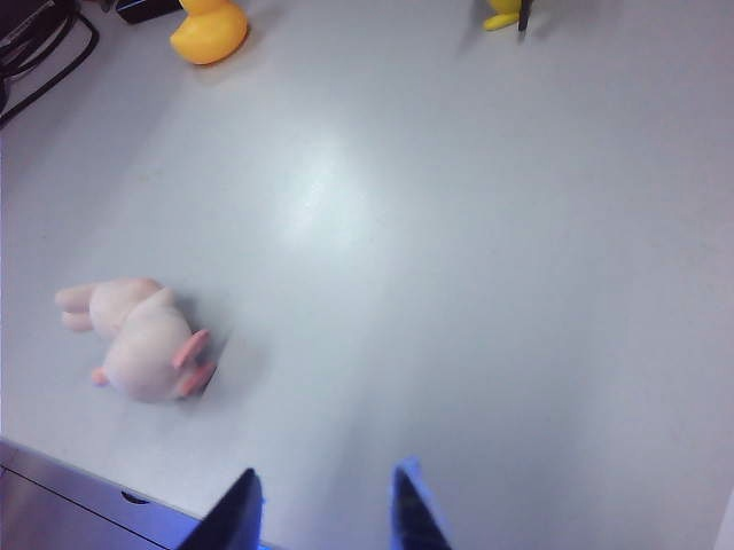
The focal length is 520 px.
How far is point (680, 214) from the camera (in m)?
0.173
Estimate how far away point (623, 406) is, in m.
0.150
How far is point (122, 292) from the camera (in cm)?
21.1
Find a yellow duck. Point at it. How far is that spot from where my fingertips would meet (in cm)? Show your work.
Where the fingertips would meet: at (324, 476), depth ≈ 9.6 cm
Yellow duck: at (212, 31), depth ≈ 31.7 cm
Forward = object depth - fingertip depth = 31.7 - 9.6 = 22.1 cm
Right of the fingertips ≈ -8.8 cm
Down from the fingertips ≈ -18.3 cm
Total distance = sqrt(forward^2 + right^2 + down^2) = sqrt(22.1^2 + (-8.8)^2 + (-18.3)^2) = 30.0 cm
